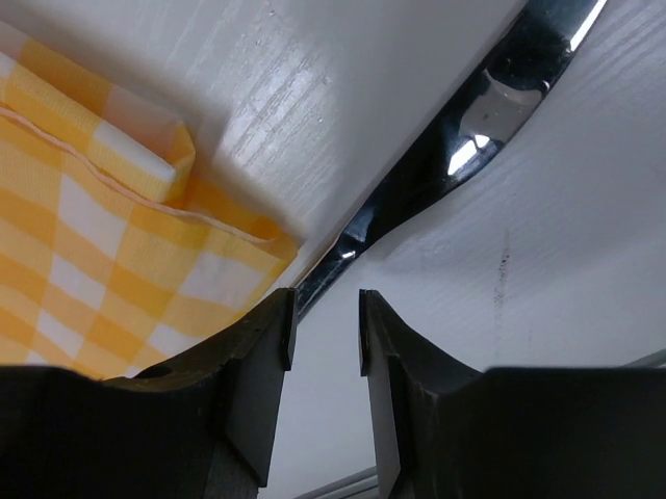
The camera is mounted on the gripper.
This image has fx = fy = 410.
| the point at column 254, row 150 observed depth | 0.14 meters |
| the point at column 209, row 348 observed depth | 0.09 meters |
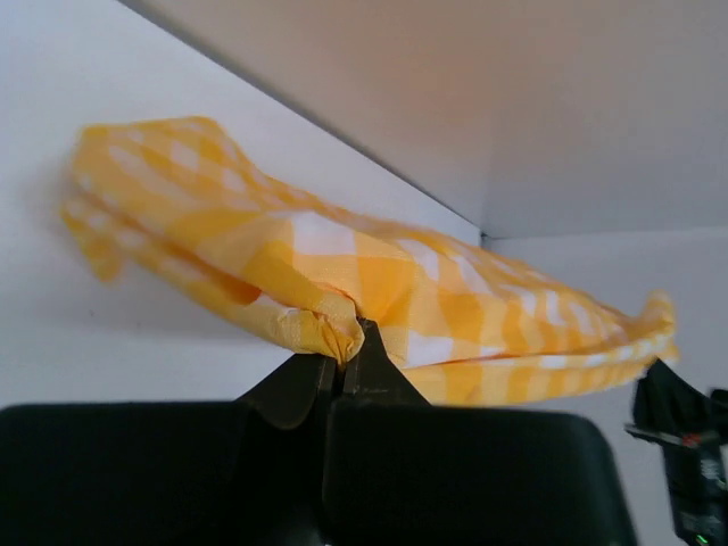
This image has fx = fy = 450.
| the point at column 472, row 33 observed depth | 0.41 meters |
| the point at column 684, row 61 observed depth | 0.41 meters |
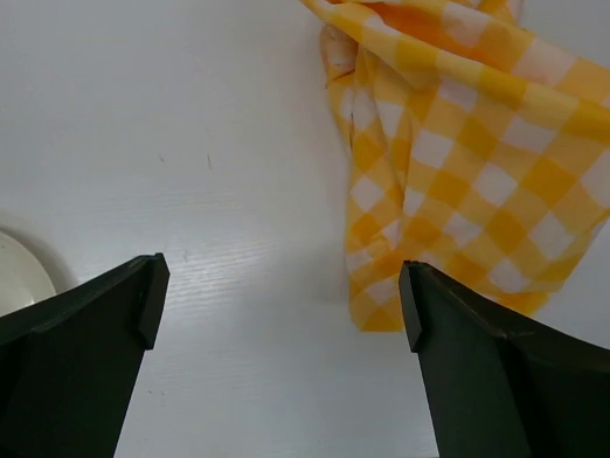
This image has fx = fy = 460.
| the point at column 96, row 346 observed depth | 0.11 meters |
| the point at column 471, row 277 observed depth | 0.35 meters |
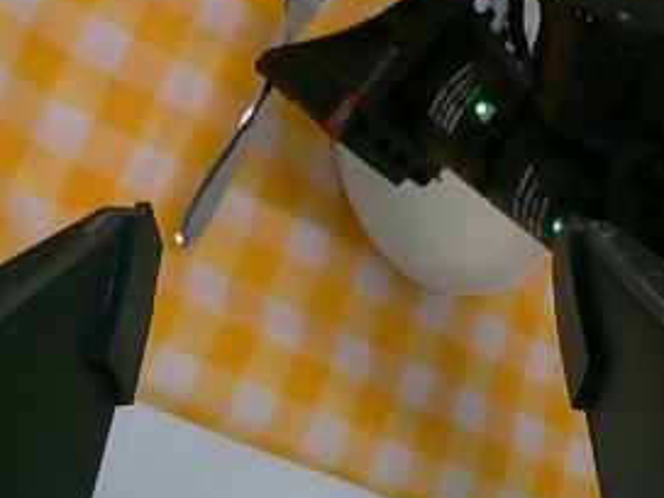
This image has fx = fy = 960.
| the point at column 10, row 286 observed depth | 0.11 meters |
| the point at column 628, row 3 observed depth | 0.32 meters |
